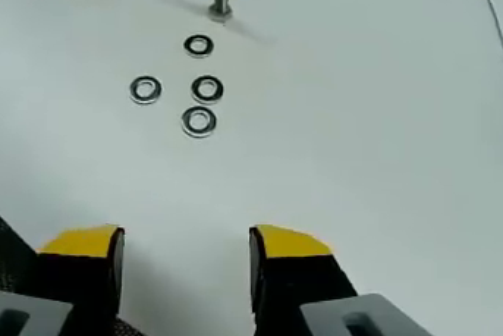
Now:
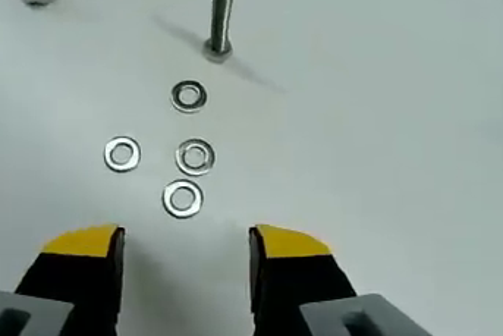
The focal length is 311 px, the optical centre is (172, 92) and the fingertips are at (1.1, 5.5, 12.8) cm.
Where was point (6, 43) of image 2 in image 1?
[35, 16]
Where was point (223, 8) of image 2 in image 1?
out of view
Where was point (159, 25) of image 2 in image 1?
[168, 0]
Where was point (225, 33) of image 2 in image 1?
out of view
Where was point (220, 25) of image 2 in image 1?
out of view
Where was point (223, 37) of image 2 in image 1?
[224, 0]
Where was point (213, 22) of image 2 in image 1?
out of view
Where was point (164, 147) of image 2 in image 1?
[181, 83]
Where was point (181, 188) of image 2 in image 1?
[197, 113]
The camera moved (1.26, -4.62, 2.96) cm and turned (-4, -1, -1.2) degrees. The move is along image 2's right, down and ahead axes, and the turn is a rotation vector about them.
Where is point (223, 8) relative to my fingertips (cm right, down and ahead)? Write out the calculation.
Same point in image 1: out of view, so can't triangulate
Depth by eye: about 14.7 cm
Right of the camera: about 2.5 cm
Down from the camera: about -4.2 cm
Offset = (right, down, depth) - fingertips = (2.5, -4.2, 14.7) - (1.1, 5.5, 12.8) = (1.4, -9.7, 1.9) cm
If I closed now, would that point be between the fingertips? no
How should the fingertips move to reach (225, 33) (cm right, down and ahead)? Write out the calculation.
Same point in image 1: out of view, so can't triangulate
Depth by eye: about 16.5 cm
Right of the camera: about 2.8 cm
Down from the camera: about -3.3 cm
Offset = (right, down, depth) - fingertips = (2.8, -3.3, 16.5) - (1.1, 5.5, 12.8) = (1.7, -8.8, 3.7) cm
If I closed now, would that point be between the fingertips? no
